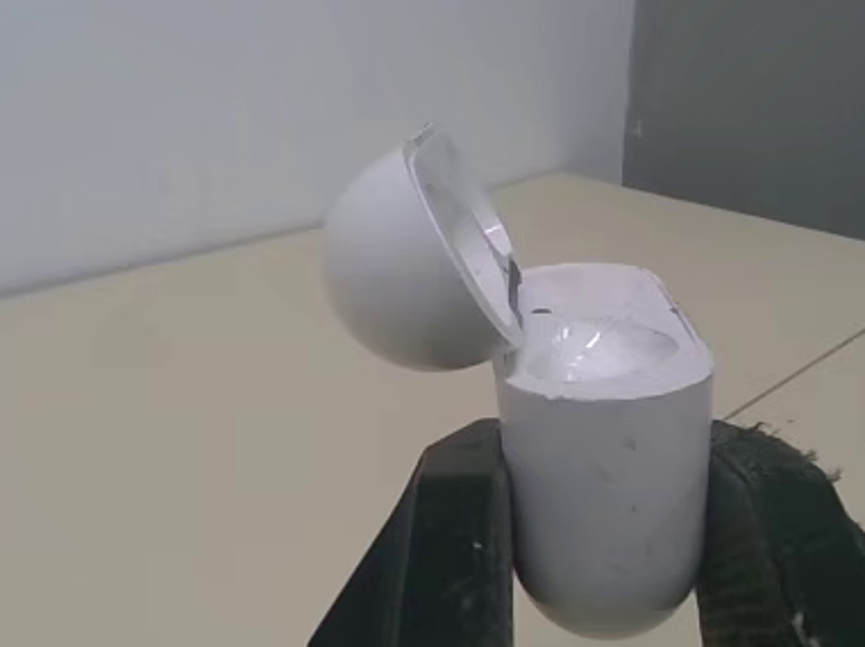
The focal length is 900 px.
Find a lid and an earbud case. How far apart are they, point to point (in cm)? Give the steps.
Lid: pixel (412, 257), depth ≈ 7.5 cm
Earbud case: pixel (600, 464), depth ≈ 7.7 cm
Gap across the image ≈ 2.4 cm
Depth gap = 7.7 − 7.5 = 0.2 cm
Total distance = √(gap across the image² + depth gap²) = √(2.4² + 0.2²) = 2.4 cm
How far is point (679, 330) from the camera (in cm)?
8.3
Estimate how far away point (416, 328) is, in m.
0.079
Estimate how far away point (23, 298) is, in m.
0.535
